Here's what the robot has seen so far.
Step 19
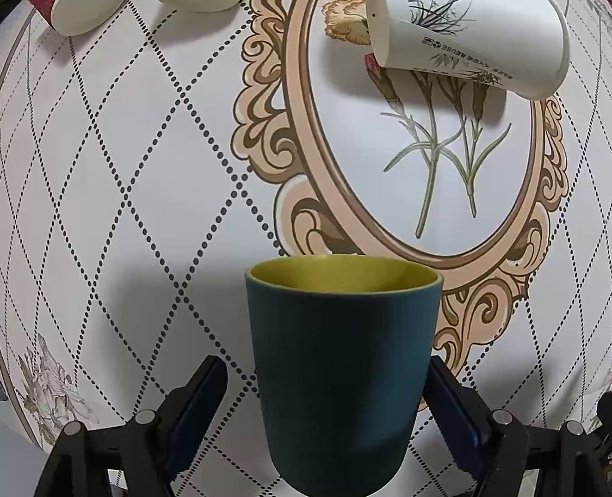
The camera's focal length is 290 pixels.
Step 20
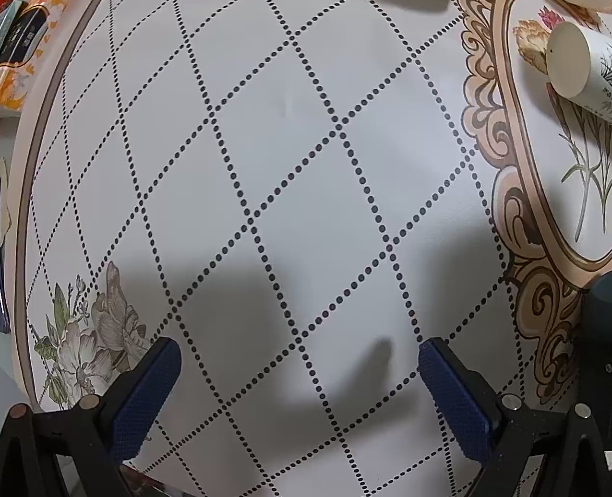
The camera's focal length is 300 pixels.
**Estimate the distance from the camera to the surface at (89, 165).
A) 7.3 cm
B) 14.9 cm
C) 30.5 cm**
B)

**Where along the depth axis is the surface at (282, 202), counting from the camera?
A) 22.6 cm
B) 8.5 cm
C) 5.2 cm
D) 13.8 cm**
D)

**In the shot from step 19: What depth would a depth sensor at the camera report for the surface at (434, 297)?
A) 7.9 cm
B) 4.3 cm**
A)

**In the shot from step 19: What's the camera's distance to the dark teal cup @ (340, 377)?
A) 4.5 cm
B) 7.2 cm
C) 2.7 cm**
B)

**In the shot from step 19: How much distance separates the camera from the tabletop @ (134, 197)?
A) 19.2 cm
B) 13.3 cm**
B)

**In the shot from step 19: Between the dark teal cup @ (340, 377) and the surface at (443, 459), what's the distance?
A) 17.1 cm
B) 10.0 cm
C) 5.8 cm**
A)

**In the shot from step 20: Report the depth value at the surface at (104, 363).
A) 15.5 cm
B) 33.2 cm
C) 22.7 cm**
A)

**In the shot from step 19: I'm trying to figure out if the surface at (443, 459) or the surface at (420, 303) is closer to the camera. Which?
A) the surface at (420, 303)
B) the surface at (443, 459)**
A)

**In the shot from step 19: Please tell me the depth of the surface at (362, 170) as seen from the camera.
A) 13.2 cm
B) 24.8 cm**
A)

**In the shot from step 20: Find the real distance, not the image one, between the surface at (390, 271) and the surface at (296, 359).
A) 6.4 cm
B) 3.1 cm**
A)

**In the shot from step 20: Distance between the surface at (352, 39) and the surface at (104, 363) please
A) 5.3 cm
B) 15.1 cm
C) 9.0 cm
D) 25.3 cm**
D)

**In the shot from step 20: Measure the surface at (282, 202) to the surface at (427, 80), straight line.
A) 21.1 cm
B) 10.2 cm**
B)

